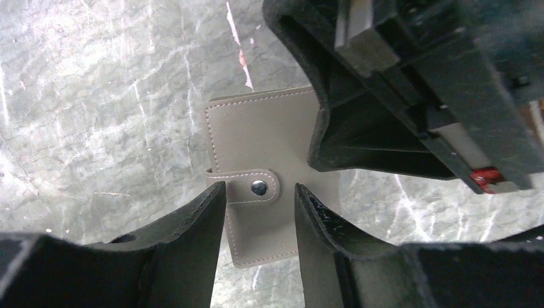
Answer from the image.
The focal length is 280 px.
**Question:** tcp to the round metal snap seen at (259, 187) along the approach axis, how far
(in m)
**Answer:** 0.007 metres from the fingertips.

